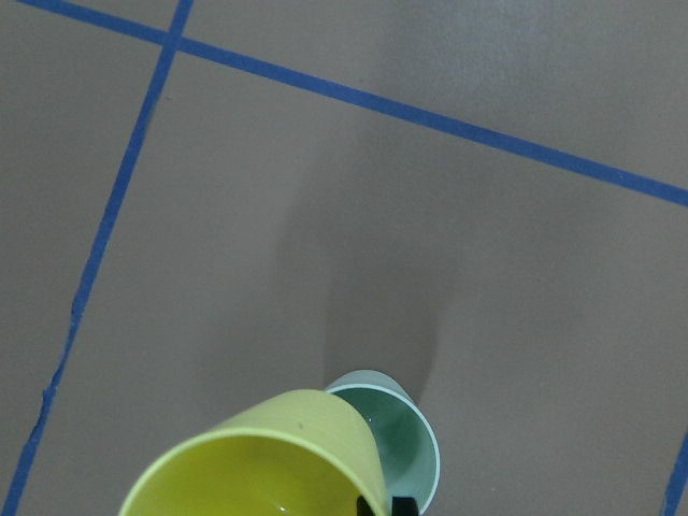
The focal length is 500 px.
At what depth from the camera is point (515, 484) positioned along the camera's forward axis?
0.32 metres

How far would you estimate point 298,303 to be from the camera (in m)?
0.33

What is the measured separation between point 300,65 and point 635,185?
9.04 inches

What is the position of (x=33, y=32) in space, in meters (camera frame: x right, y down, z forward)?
(-0.217, -0.156, 0.344)

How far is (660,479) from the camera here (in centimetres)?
30.9

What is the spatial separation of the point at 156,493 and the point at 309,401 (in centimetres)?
5.7

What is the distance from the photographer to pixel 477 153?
320 millimetres

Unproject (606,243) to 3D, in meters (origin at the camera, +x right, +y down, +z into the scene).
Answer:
(0.166, -0.008, 0.314)

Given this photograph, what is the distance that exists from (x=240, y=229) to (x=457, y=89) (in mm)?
169

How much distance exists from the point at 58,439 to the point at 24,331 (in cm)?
7.7

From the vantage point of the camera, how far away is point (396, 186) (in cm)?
32.4

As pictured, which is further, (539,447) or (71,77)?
(71,77)

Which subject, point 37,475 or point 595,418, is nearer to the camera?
point 595,418

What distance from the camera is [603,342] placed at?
0.31m

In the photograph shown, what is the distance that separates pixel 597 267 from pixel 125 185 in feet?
1.03

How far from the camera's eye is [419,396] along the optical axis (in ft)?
1.05

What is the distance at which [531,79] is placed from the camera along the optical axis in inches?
12.53

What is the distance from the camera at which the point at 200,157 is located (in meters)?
0.33

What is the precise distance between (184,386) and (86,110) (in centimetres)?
20.1

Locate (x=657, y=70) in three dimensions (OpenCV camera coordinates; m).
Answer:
(0.198, -0.118, 0.313)

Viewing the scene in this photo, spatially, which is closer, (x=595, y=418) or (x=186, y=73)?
(x=595, y=418)
